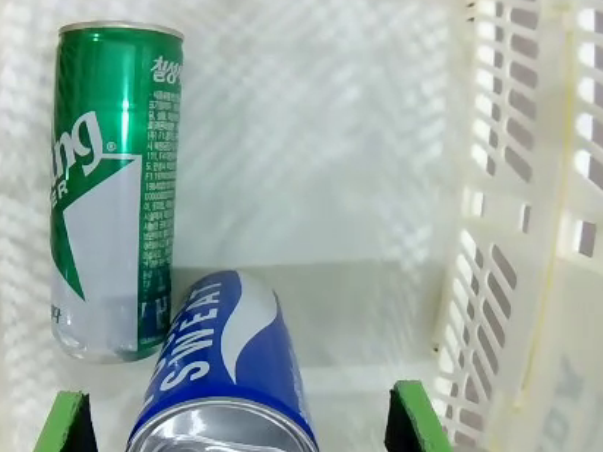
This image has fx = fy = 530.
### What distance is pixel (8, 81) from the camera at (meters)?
0.220 meters

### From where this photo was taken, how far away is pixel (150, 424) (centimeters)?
11.9 centimeters

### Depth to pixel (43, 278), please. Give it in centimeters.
23.7 centimeters

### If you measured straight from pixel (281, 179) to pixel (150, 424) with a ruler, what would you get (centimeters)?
14.3 centimeters

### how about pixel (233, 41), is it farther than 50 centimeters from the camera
No

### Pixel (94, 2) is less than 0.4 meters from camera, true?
Yes

